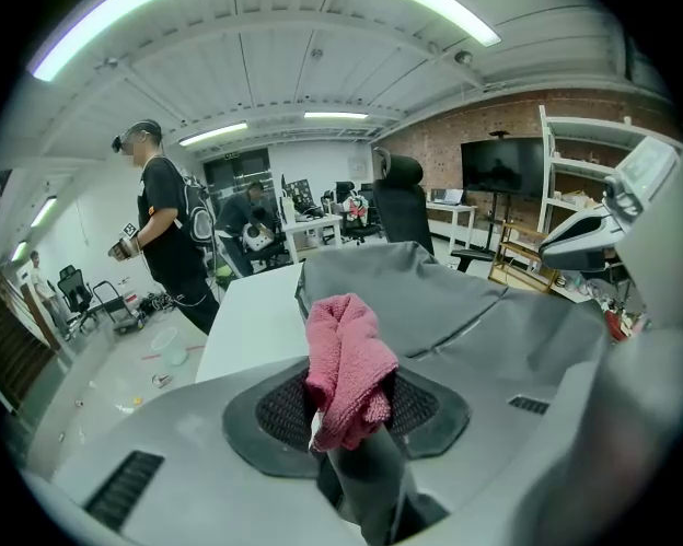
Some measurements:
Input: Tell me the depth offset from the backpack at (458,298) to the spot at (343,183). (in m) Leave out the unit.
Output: 2.13
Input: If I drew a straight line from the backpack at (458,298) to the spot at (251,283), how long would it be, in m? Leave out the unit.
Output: 0.54
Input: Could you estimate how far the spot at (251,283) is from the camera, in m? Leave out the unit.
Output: 0.49
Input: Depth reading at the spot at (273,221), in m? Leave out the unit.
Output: 2.37
